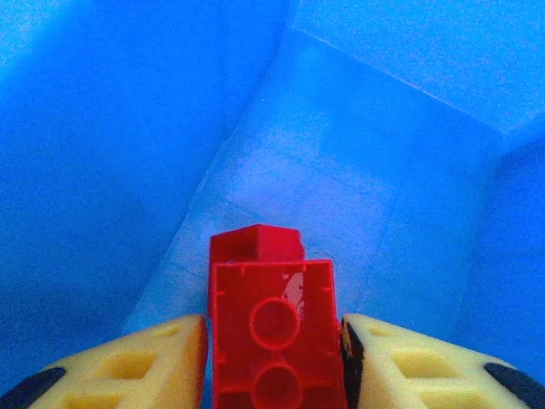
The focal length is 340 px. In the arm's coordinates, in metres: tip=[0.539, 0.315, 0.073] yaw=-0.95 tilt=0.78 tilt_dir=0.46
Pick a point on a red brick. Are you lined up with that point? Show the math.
Red brick: pixel (272, 298)
Where the gripper would land if it went straight down: (273, 331)
Gap right in the picture ≈ -0.003 m
Gap up in the picture ≈ 0.008 m
Picture right, in the arm's axes = (cos(yaw), sin(yaw)) = (cos(-0.95), sin(-0.95)) = (0.582, -0.813)
Picture up, in the arm's axes = (-sin(yaw), cos(yaw)) = (0.813, 0.582)
Move = gap right × picture right + gap up × picture up = -0.003 × (0.582, -0.813) + 0.008 × (0.813, 0.582) = (0.005, 0.007) m
Target = tip + move = (0.539, 0.315) + (0.005, 0.007) = (0.544, 0.322) m
Length of the move = √(0.005² + 0.007²) = 0.009 m
Lined up (within 0.02 m)? 0.009 < 0.02, so yes
